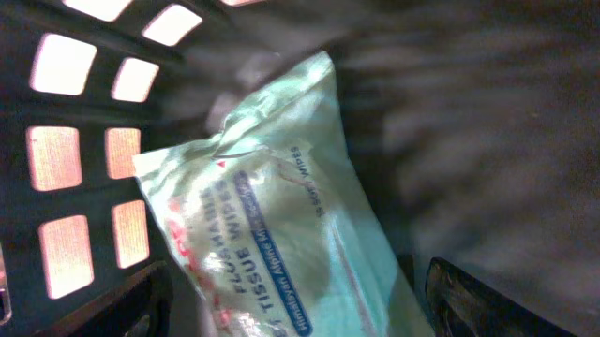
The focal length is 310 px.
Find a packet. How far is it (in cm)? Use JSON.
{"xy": [277, 243], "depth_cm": 8.4}
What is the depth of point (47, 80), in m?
0.086
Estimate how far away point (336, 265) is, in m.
0.085
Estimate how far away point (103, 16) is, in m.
0.085
